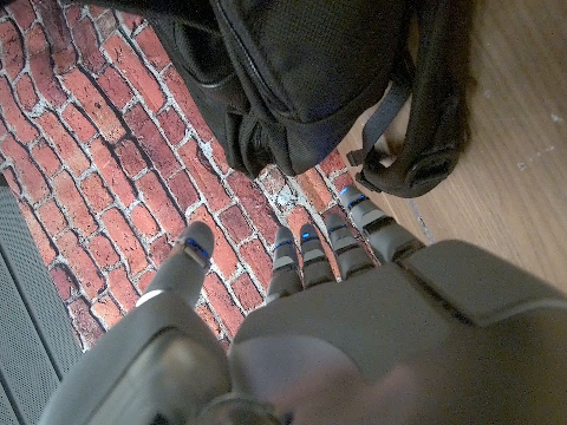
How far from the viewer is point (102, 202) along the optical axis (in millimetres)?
694

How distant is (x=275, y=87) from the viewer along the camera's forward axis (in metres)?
0.13

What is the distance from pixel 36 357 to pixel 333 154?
1569mm

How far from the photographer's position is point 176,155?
2.205ft

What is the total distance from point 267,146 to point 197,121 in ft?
1.57

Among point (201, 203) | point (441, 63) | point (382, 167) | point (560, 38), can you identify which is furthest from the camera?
point (201, 203)

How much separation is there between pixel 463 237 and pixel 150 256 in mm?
678

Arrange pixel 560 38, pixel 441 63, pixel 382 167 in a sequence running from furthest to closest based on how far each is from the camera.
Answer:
pixel 382 167, pixel 441 63, pixel 560 38

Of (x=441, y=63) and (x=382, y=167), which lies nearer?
(x=441, y=63)

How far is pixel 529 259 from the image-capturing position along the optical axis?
0.19 meters

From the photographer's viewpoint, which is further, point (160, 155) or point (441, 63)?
point (160, 155)

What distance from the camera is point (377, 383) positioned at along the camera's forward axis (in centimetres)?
4.9

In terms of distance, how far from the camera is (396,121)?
11.05 inches

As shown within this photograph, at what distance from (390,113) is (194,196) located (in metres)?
0.53

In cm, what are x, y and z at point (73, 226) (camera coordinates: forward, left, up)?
(69.8, 56.3, -3.4)

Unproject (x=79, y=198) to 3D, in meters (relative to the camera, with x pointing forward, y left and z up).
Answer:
(0.699, 0.546, 0.033)

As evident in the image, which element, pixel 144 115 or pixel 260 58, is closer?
pixel 260 58

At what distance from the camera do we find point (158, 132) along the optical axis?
67.3 cm

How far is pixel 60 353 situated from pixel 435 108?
1.78 m

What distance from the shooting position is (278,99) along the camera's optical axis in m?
0.14

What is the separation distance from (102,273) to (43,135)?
373mm

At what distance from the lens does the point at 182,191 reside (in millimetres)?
671

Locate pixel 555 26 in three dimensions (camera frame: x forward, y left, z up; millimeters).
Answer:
(111, -112, 70)
